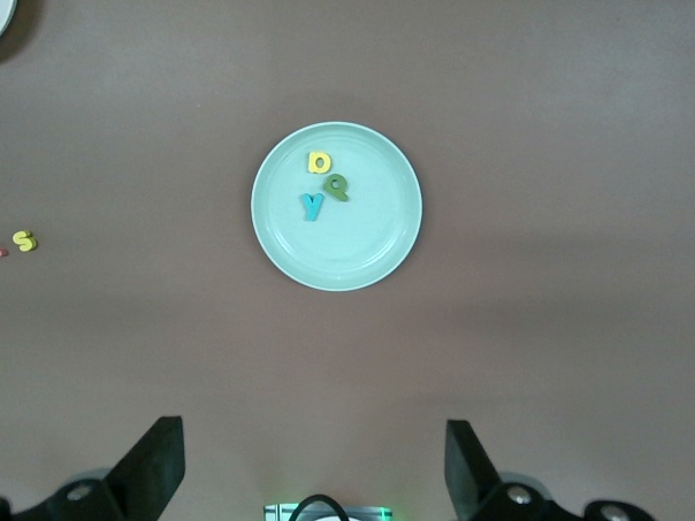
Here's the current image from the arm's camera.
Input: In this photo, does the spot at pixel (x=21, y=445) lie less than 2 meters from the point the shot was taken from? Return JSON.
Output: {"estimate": true}
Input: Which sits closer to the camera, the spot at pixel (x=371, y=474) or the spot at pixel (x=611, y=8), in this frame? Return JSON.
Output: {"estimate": "spot at pixel (x=611, y=8)"}
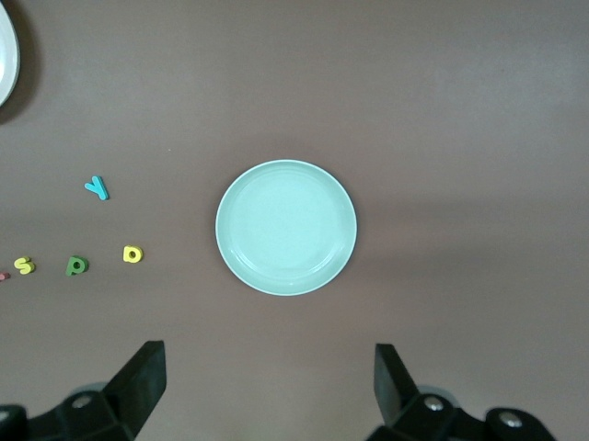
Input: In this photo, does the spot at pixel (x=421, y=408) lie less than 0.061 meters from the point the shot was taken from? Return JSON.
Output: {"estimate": false}
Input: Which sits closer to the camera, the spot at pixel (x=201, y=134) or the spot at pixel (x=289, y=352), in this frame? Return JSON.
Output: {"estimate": "spot at pixel (x=201, y=134)"}
